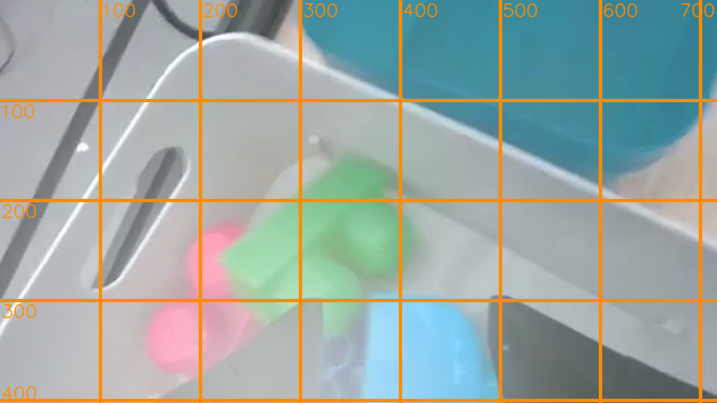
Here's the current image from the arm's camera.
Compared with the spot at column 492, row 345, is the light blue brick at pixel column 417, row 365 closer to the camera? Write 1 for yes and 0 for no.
0
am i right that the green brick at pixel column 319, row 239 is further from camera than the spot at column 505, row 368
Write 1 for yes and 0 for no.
1
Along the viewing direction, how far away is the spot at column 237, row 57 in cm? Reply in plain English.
Looks like 15.0 centimetres.
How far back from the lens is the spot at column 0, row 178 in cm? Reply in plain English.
I'd say 145.7 centimetres.
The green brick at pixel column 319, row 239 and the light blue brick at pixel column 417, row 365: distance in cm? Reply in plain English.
approx 5.1 centimetres
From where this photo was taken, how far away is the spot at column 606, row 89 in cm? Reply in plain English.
It's 19.4 centimetres away.
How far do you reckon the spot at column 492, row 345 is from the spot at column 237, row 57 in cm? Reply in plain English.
Roughly 11.1 centimetres.
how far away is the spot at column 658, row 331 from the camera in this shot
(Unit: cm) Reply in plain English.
The depth is 16.4 centimetres.
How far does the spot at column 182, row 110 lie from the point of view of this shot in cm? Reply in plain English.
Roughly 15.8 centimetres.
